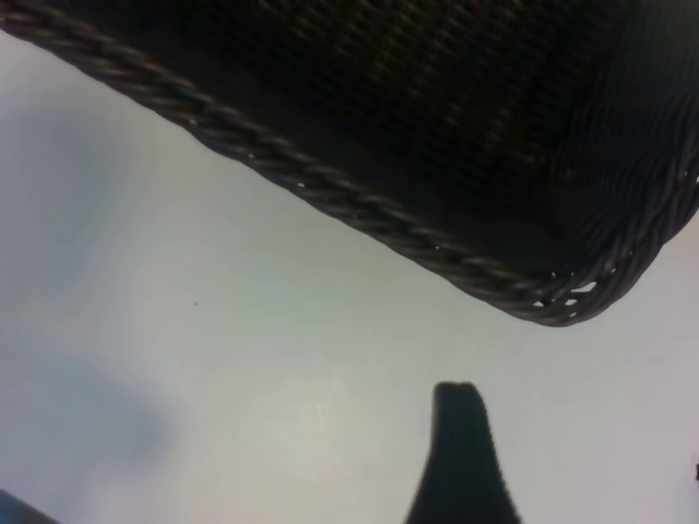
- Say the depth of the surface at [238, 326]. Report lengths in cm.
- 32.4 cm or so.
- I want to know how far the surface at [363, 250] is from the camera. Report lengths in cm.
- The surface at [363, 250] sits about 31.0 cm away.
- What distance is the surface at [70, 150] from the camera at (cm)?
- Its depth is about 33.0 cm.
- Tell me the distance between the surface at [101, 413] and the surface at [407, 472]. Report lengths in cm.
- My estimate is 18.4 cm.
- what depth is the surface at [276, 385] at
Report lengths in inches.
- 12.7 in or so.
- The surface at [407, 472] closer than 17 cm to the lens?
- no
